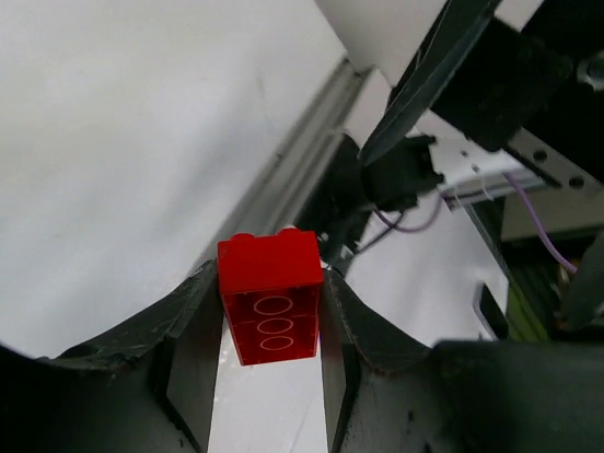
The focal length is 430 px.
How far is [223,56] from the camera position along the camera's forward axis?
513mm

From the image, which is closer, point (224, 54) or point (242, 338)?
point (242, 338)

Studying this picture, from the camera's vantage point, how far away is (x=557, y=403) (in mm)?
31

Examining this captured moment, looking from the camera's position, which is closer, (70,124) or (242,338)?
(242,338)

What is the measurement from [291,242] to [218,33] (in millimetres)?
456

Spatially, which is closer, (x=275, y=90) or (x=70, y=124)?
(x=70, y=124)

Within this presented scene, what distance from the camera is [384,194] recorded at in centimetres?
50.8

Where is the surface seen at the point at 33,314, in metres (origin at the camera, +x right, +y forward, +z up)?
(-0.201, 0.312, -0.066)

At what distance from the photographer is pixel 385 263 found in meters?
0.67

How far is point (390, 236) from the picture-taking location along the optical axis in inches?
27.38

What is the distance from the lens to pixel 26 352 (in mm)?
304

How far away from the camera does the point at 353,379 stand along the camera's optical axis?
0.07m

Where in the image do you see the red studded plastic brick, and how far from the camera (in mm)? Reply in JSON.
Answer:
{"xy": [269, 290], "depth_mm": 131}

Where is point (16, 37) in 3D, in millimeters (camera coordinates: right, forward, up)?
(-236, 345, 156)

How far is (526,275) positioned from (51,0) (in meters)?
4.19

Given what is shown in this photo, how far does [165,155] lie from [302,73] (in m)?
0.28

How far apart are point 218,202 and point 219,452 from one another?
0.807ft

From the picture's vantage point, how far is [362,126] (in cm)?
68.9
